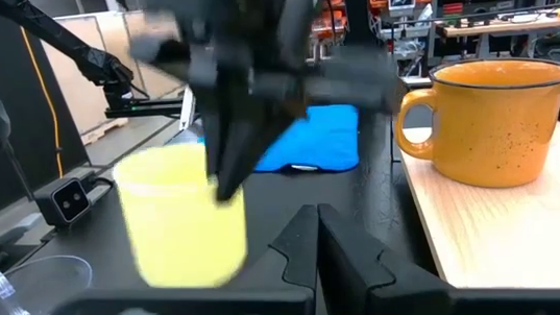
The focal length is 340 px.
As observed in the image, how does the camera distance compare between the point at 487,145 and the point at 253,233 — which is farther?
the point at 253,233

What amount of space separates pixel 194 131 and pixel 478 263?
1.772 ft

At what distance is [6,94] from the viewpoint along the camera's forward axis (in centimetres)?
218.2

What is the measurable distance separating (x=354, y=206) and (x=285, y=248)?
1.030ft

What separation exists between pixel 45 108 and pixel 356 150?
2690 millimetres

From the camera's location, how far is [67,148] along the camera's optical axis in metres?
2.616

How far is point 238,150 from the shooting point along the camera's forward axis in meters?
0.209

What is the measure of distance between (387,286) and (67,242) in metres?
0.414

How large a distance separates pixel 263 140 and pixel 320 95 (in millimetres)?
58

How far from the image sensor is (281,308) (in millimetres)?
35

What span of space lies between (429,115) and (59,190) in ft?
1.869

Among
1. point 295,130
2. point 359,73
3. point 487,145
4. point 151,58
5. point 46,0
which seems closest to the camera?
point 359,73

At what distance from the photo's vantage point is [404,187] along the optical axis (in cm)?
39.6

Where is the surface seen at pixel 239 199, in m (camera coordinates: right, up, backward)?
(-0.032, -0.033, -0.267)

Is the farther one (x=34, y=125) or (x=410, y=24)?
(x=34, y=125)

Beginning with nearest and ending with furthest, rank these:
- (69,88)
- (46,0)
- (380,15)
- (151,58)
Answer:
(151,58) → (380,15) → (69,88) → (46,0)

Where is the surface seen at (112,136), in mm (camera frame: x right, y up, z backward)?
(-1717, 218, -3446)

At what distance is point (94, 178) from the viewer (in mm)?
471

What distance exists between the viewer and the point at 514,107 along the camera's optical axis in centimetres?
26.2

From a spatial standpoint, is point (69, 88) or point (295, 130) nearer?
point (295, 130)

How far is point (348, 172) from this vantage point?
44.4cm

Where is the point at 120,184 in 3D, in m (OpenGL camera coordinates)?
(-0.105, -0.018, -0.222)

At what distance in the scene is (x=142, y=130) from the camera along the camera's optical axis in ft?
11.425
